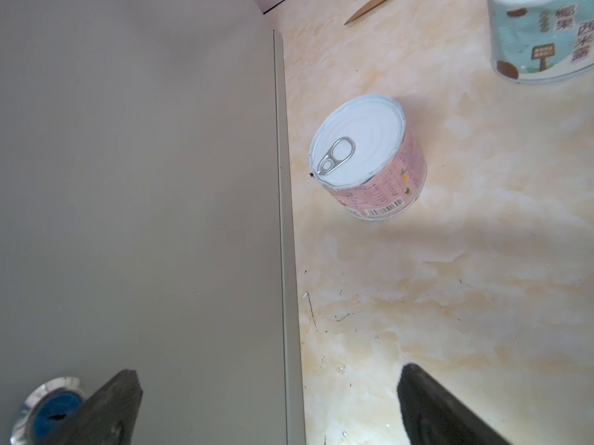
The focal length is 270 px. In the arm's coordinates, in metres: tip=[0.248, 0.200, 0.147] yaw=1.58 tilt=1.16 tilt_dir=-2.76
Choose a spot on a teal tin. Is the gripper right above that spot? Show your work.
Teal tin: at (551, 38)
Going straight down, the gripper lands at: (391, 391)
Offset right in the image: about 0.154 m
Offset up in the image: about 0.173 m
Image right, in the arm's axes = (cos(yaw), sin(yaw)) = (cos(1.58), sin(1.58)) = (-0.009, 1.000)
Image up, in the arm's axes = (-sin(yaw), cos(yaw)) = (-1.000, -0.009)
Move = offset right * image right + offset up * image up = 0.154 * (-0.009, 1.000) + 0.173 * (-1.000, -0.009) = (-0.174, 0.152) m
Goal = tip + move = (0.248, 0.200) + (-0.174, 0.152) = (0.074, 0.352) m
Distance to move = sqrt((-0.174)^2 + 0.152^2) = 0.231 m
Lined up (within 0.02 m)? 0.231 >= 0.02, so no
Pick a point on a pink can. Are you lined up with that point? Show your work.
Pink can: at (368, 162)
Going straight down, the gripper lands at: (391, 391)
Offset right in the image: about 0.036 m, ignoring height (the point only appears left of the landing spot because of the viewpoint)
Offset up in the image: about 0.129 m
Image right, in the arm's axes = (cos(yaw), sin(yaw)) = (cos(1.58), sin(1.58)) = (-0.009, 1.000)
Image up, in the arm's axes = (-sin(yaw), cos(yaw)) = (-1.000, -0.009)
Move = offset right * image right + offset up * image up = 0.036 * (-0.009, 1.000) + 0.129 * (-1.000, -0.009) = (-0.129, 0.035) m
Goal = tip + move = (0.248, 0.200) + (-0.129, 0.035) = (0.119, 0.235) m
Distance to move = sqrt((-0.129)^2 + 0.035^2) = 0.134 m
Lined up (within 0.02 m)? 0.134 >= 0.02, so no
